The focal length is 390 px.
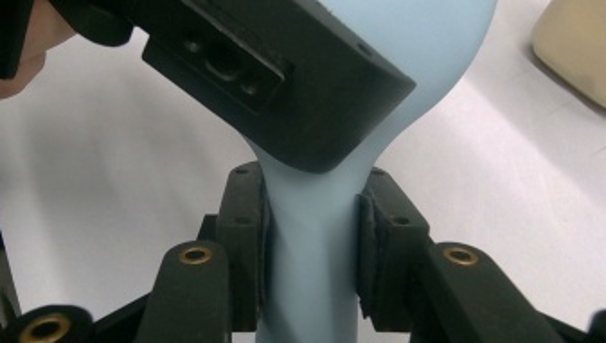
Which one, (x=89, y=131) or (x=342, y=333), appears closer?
(x=342, y=333)

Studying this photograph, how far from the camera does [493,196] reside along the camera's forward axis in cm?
19.5

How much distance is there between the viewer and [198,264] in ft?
0.221

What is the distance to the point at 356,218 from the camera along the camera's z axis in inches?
3.52

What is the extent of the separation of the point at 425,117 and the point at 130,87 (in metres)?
0.159

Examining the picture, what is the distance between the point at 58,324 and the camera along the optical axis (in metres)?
0.055

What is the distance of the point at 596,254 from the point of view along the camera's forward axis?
0.184 m

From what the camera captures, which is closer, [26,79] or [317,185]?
[317,185]

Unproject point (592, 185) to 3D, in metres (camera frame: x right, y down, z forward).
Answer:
(0.144, 0.007, 0.205)

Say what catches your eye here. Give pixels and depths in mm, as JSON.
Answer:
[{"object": "cup", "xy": [601, 45], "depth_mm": 212}, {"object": "narrow blue handle", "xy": [308, 275], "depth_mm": 84}]

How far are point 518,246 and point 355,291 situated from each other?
0.126 meters

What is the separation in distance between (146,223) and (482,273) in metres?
0.139

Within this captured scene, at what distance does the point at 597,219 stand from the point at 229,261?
0.195 metres

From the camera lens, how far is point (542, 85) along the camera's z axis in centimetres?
24.0

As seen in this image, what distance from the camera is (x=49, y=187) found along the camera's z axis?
0.169m

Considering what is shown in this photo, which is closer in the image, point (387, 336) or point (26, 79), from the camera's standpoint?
point (26, 79)

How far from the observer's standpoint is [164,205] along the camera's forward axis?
0.562ft

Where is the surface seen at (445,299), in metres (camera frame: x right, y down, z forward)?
(0.022, 0.020, 0.063)
